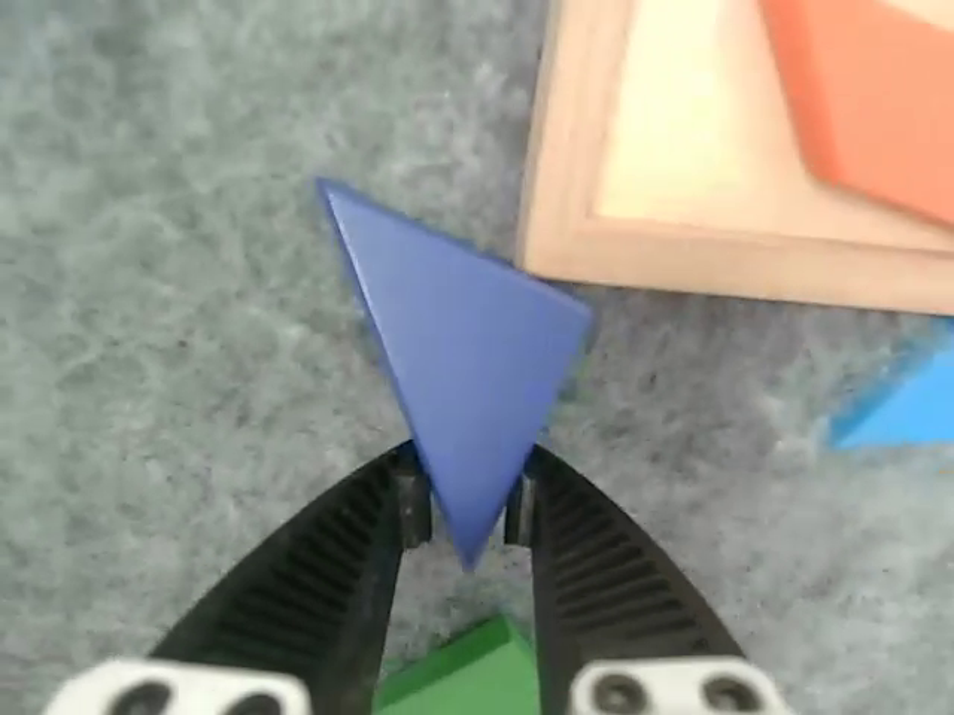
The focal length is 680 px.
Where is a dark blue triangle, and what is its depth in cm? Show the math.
Location: (455, 319)
Edges: (391, 374), (582, 302)
Apparent size = √((582 - 391)² + (374 - 302)²) = 204 px
Physical size ≈ 3.4 cm
Depth = focal length · physical size / apparent size = 680 · 3.4 / 204 = 11.3 cm
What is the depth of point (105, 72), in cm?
9.9
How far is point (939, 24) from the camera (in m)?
0.109
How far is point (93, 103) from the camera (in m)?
0.100
